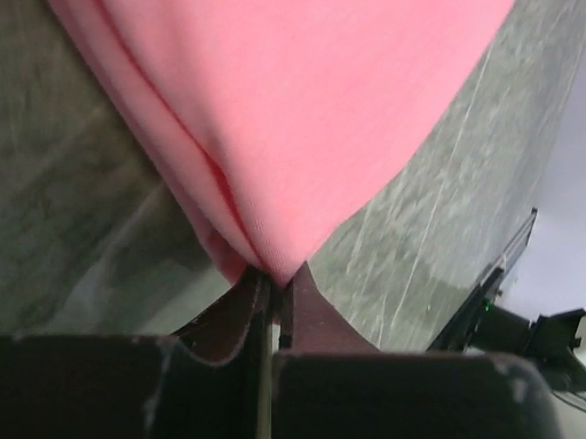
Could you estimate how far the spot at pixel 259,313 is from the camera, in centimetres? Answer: Looks like 9.3 cm.
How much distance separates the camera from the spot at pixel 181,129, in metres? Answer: I'd say 0.121 m.
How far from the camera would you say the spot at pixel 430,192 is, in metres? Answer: Maybe 0.305 m.
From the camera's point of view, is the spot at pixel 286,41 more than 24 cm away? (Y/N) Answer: N
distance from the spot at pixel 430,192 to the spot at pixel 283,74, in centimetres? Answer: The distance is about 19.1 cm.
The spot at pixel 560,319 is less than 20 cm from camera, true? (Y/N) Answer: N
